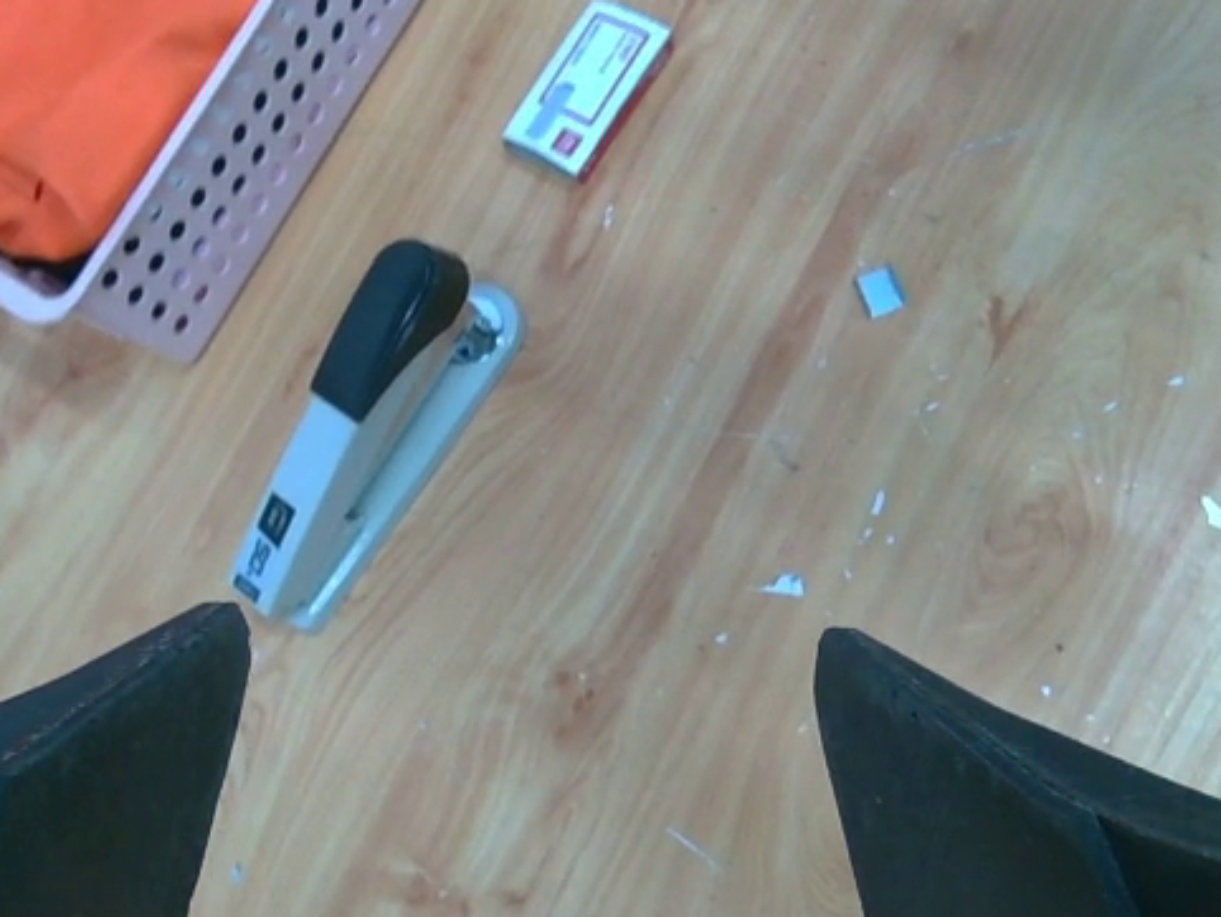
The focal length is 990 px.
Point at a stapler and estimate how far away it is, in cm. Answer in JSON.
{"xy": [426, 338], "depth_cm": 34.1}
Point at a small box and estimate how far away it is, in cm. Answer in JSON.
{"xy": [611, 54], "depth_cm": 38.8}
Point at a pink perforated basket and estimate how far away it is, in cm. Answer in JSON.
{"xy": [163, 282], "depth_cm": 38.7}
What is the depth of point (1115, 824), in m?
0.075
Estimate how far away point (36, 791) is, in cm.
8.9
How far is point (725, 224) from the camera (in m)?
0.374
